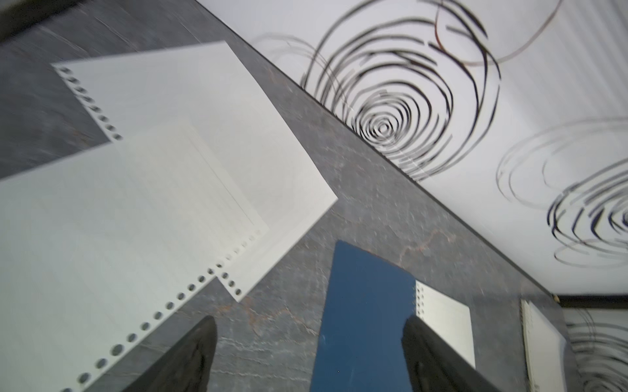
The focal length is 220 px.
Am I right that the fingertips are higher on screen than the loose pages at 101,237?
no
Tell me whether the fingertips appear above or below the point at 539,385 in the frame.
above
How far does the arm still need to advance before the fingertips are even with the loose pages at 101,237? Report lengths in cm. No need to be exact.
8
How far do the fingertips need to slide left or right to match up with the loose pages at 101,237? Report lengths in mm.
163 left
